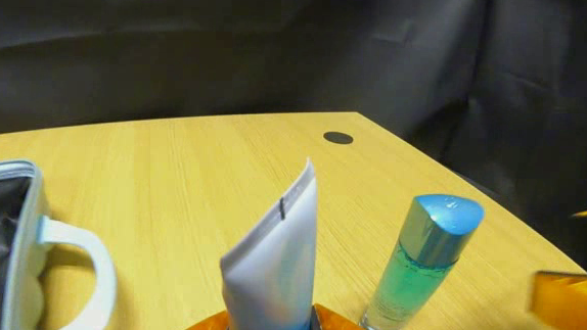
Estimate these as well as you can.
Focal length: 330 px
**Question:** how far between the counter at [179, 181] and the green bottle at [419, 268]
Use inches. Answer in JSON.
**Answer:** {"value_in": 12.5}

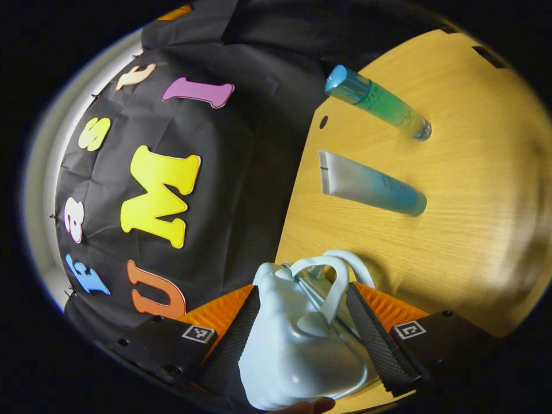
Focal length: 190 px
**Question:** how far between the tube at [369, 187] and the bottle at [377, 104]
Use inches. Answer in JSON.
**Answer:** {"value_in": 4.3}

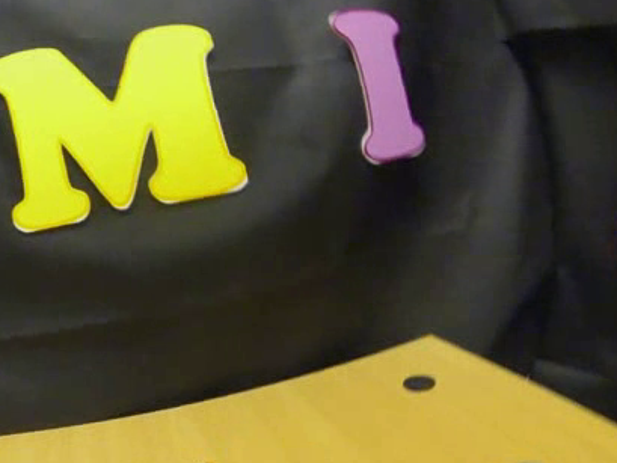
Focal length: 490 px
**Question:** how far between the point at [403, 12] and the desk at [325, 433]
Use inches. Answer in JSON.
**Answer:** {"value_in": 32.7}

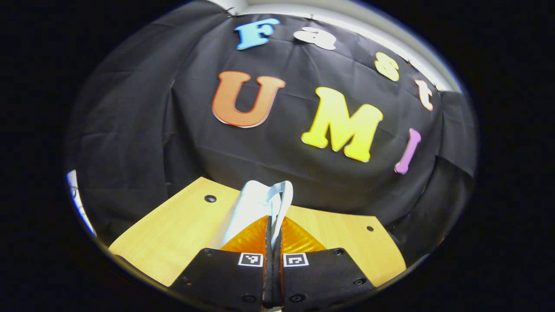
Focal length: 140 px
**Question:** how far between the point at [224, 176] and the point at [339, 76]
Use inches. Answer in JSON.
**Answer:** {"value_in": 30.7}

